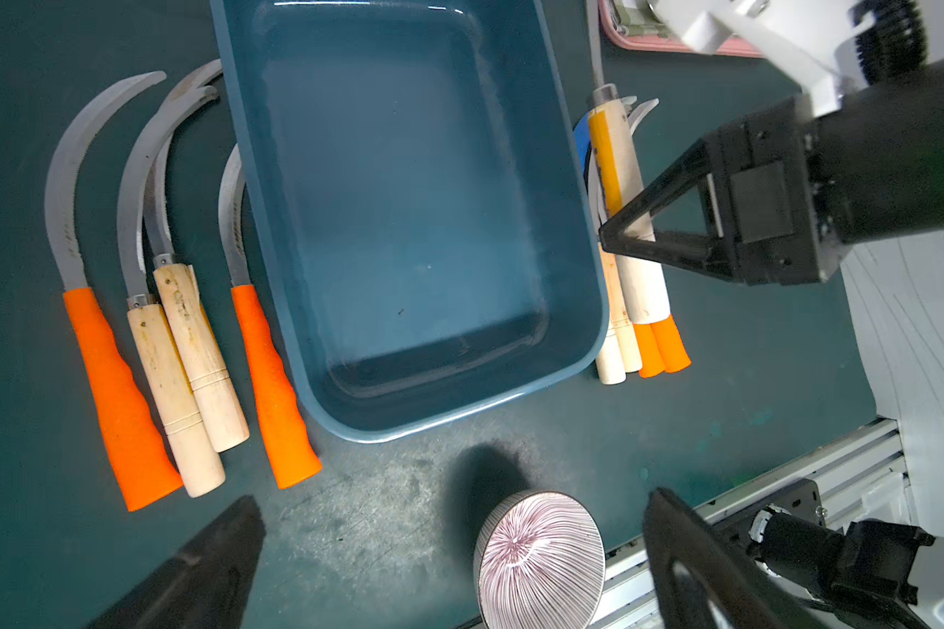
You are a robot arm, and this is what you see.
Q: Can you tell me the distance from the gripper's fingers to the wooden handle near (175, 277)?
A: 25.8 cm
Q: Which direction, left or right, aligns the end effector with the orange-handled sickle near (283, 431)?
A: left
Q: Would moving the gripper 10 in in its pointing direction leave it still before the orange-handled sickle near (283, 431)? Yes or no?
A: no
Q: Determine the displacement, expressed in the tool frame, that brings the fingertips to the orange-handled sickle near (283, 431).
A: left: 11.7 cm / down: 10.5 cm / forward: 14.5 cm
